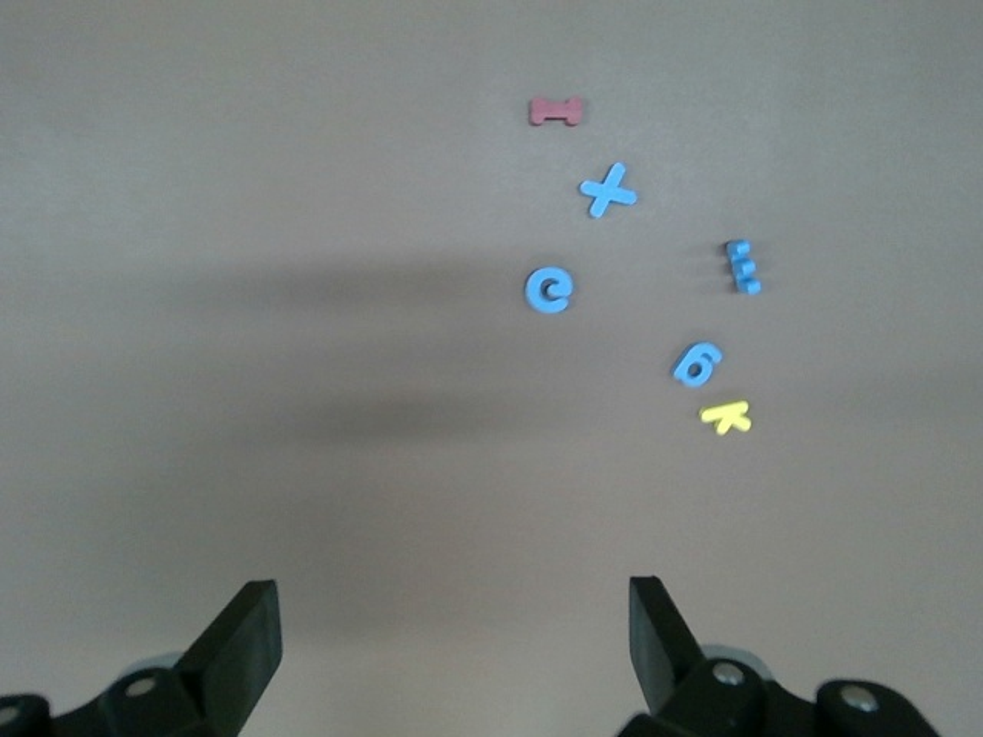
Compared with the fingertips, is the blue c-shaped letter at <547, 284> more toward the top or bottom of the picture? Top
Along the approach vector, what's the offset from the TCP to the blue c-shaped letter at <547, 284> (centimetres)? 26.9 centimetres
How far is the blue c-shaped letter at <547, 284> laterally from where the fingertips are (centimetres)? Right by 5.0 centimetres
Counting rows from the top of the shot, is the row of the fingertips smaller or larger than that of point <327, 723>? Smaller
